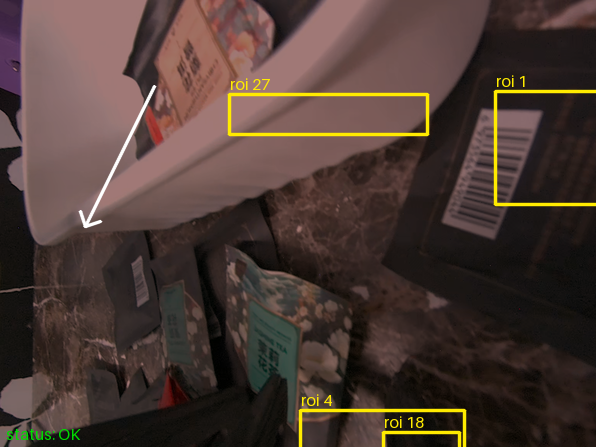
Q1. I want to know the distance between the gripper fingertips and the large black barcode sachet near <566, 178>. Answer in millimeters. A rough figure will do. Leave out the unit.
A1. 94

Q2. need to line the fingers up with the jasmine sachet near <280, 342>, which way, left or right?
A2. left

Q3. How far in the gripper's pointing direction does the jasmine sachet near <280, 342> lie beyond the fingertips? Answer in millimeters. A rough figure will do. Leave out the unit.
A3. 17

